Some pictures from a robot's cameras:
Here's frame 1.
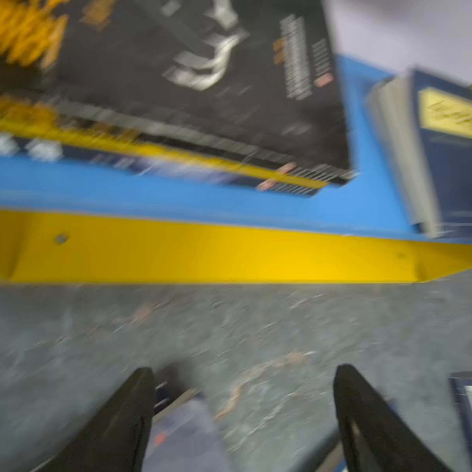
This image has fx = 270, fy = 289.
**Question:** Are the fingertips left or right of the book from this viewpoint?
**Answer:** Left.

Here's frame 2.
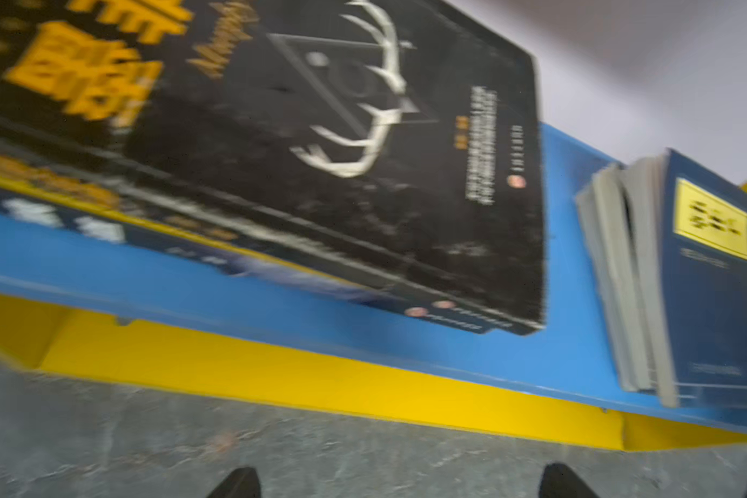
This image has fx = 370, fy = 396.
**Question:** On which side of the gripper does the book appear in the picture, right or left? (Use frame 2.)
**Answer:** Right.

